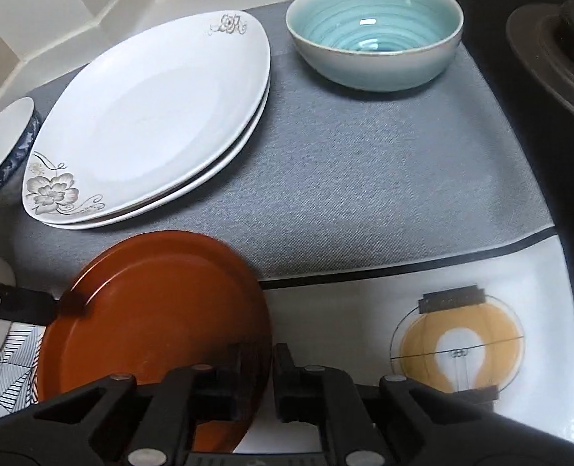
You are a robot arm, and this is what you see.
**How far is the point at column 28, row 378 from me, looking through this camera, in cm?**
~19.1 cm.

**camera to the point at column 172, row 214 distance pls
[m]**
~0.227 m.

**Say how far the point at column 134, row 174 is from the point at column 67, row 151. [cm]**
~9.2 cm.

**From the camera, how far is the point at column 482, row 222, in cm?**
~17.6 cm.

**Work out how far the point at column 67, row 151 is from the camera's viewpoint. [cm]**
~27.3 cm.

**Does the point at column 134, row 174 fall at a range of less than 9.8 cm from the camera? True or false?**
False.

